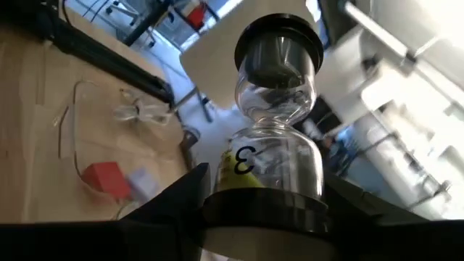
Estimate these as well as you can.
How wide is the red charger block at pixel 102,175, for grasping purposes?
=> About 6.4 centimetres.
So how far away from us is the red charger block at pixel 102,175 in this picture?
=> About 33.4 centimetres.
